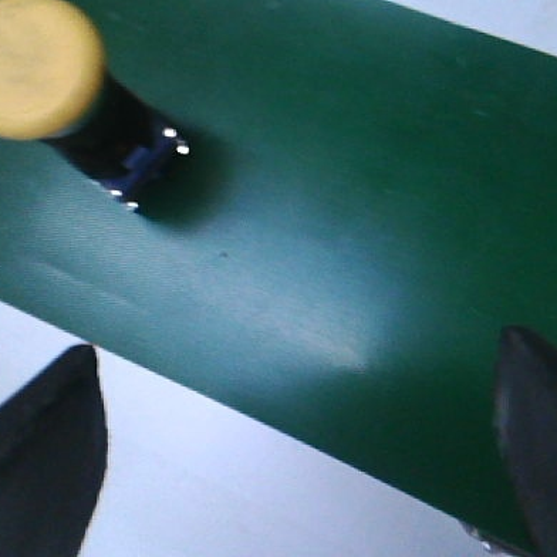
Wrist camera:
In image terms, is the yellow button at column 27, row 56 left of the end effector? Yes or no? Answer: yes
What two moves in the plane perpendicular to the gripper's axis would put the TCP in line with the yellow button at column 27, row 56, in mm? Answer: 64 to the left and 45 up
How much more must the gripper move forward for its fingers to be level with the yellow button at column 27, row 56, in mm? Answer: 65
